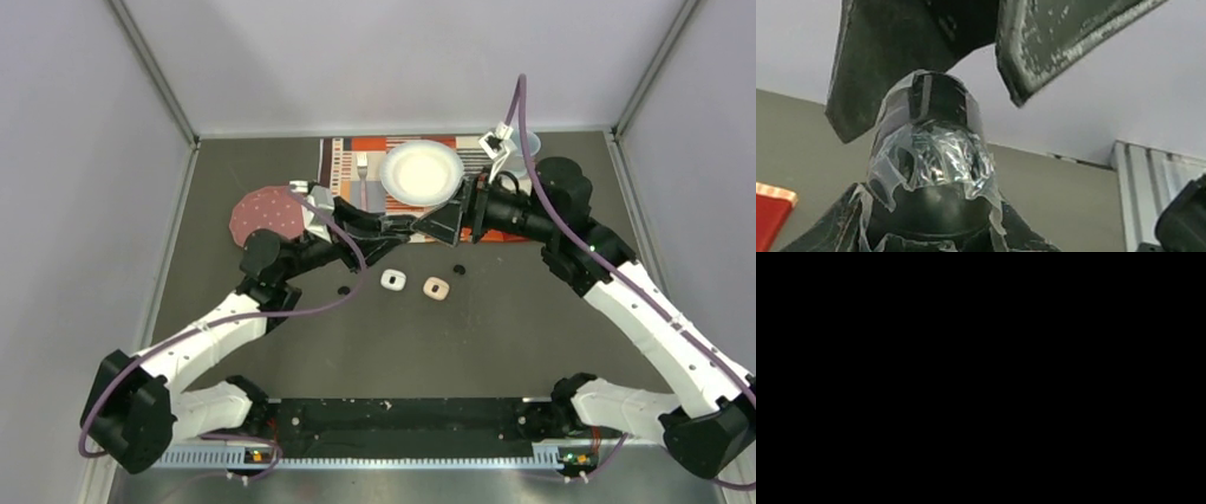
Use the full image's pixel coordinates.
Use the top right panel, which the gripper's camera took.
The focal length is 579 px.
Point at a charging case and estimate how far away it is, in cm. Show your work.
Pixel: (927, 174)
Opposite edges: (864, 184), (991, 212)
Apparent size = √((991 - 864)² + (212 - 184)²) = 130 px
True size ≈ 2.4 cm
Depth = focal length × true size / apparent size = 579 × 2.4 / 130 = 10.7 cm
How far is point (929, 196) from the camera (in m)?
0.10
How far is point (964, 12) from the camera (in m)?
0.23
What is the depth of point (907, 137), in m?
0.11
